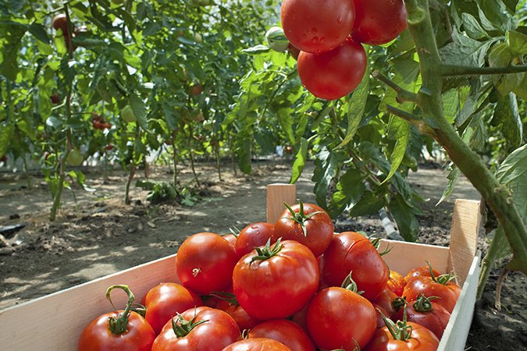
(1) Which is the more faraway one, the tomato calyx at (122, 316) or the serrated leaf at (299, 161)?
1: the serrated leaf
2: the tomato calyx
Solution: 1
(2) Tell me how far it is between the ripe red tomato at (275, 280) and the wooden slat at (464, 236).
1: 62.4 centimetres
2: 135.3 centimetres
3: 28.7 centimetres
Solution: 3
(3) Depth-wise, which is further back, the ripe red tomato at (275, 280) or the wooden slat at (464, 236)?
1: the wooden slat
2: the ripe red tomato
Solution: 1
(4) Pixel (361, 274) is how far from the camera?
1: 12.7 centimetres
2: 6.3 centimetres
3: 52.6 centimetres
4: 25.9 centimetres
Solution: 3
